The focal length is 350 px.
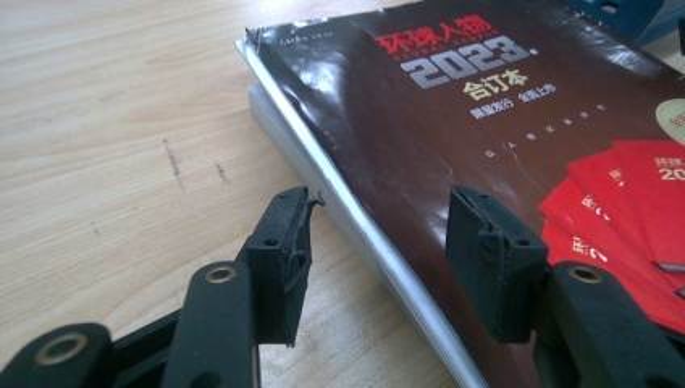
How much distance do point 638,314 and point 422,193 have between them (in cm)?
9.0

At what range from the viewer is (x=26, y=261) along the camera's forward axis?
15.7 centimetres

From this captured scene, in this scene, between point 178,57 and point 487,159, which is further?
point 178,57

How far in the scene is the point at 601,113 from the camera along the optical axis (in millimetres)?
175

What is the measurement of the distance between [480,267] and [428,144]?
86 millimetres

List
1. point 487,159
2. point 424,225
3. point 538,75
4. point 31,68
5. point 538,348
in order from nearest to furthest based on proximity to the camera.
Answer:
point 538,348
point 424,225
point 487,159
point 538,75
point 31,68

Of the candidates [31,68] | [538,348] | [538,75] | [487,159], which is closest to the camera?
[538,348]

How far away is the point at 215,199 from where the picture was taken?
0.590 ft

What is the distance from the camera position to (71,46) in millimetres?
251

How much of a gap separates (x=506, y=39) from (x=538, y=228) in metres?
0.14

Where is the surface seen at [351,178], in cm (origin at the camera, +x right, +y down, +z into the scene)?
(0.3, -0.6, 14.5)

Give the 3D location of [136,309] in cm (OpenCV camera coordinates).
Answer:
(-8.7, 4.9, 14.7)

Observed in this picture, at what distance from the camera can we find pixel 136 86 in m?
0.23

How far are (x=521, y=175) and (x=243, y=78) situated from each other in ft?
0.60

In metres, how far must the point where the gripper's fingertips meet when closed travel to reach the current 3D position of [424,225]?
0.03

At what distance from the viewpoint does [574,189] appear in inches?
5.72

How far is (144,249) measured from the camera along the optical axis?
0.533 ft

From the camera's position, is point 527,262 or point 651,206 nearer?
point 527,262

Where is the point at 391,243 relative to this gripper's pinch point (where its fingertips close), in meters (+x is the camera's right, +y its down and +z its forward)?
(0.009, 0.011, 0.017)

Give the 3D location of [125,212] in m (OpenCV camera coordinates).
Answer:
(-0.108, 0.009, 0.173)

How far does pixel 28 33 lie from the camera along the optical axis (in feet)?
0.84

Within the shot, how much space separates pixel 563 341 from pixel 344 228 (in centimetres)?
11.1

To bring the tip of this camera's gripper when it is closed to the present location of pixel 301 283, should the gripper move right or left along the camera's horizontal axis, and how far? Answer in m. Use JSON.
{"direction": "left", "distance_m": 0.019}

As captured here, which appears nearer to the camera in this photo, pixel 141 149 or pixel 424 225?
pixel 424 225

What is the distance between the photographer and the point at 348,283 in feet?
0.52

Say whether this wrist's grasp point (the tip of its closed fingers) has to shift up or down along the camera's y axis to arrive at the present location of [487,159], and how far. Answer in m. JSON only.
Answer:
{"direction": "up", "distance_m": 0.023}

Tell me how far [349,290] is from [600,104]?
0.16 meters
